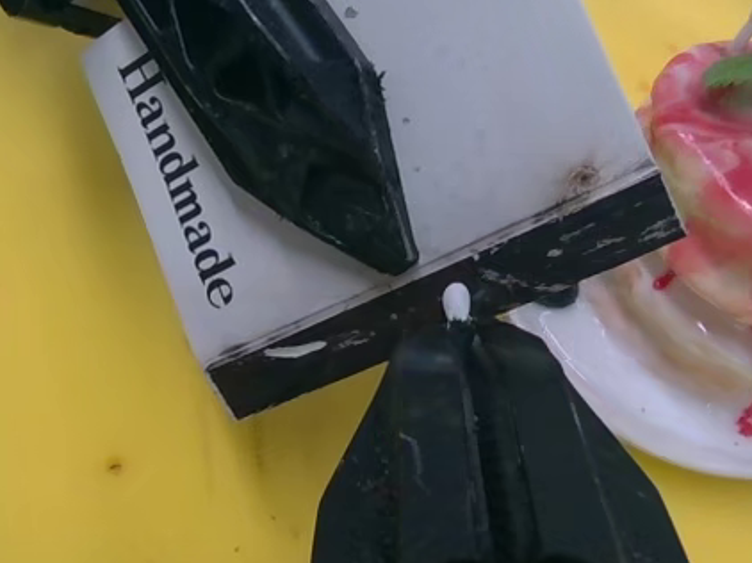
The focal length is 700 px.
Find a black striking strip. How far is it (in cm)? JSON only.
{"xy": [635, 221], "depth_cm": 10.4}
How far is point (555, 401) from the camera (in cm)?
7.5
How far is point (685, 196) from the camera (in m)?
0.153
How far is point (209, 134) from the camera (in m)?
0.109
